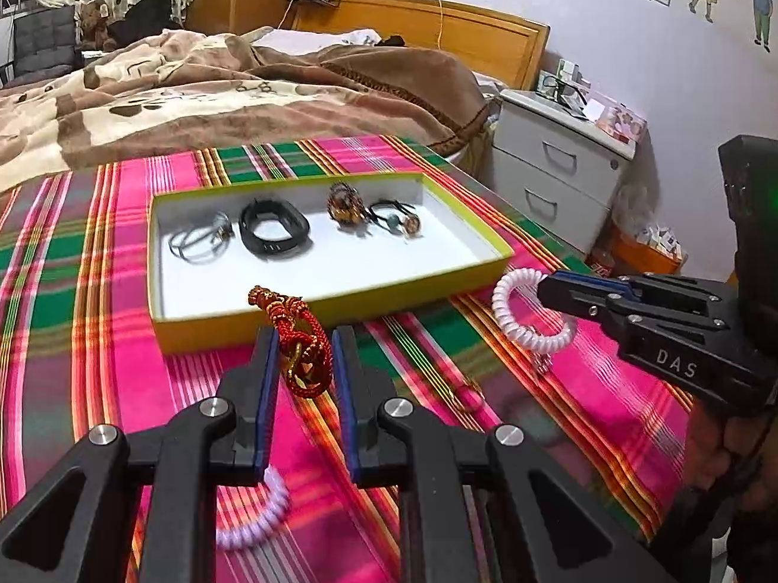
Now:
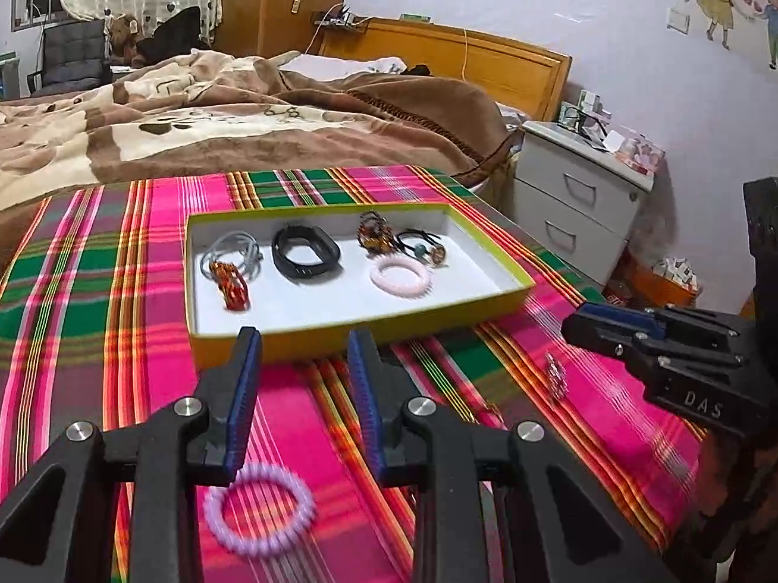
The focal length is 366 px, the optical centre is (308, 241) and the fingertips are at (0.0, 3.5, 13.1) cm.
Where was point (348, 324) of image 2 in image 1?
[318, 301]
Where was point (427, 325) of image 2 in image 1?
[402, 299]
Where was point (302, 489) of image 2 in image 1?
[273, 476]
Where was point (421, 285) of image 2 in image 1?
[395, 257]
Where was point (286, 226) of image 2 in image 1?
[254, 201]
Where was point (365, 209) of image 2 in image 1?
[335, 180]
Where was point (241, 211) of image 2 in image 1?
[209, 189]
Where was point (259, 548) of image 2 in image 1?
[231, 540]
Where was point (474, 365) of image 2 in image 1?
[453, 340]
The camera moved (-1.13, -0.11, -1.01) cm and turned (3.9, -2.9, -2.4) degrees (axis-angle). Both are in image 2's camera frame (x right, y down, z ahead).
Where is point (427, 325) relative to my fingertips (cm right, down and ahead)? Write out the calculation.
Match in image 1: (402, 299)
Lens distortion: small
Without the rotation = (402, 299) rotated by (-3.9, 2.9, 2.4) degrees = (420, 330)
Parallax in x = 420 - 427 = -7 px, too small to triangulate
Depth by eye ~ 25.2 cm
Right of the camera ~ 8.7 cm
Down from the camera ~ 6.1 cm
From the fingertips = (right, down, depth) - fingertips = (8.7, 6.1, 25.2) - (0.0, 3.5, 13.1) = (8.7, 2.6, 12.1) cm
Between the fingers? no
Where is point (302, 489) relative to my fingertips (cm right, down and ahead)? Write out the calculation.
Match in image 1: (273, 476)
Lens distortion: too large to triangulate
Depth by eye ~ 15.2 cm
Right of the camera ~ -0.3 cm
Down from the camera ~ 12.3 cm
From the fingertips = (right, down, depth) - fingertips = (-0.3, 12.3, 15.2) - (0.0, 3.5, 13.1) = (-0.3, 8.8, 2.1) cm
Between the fingers? no
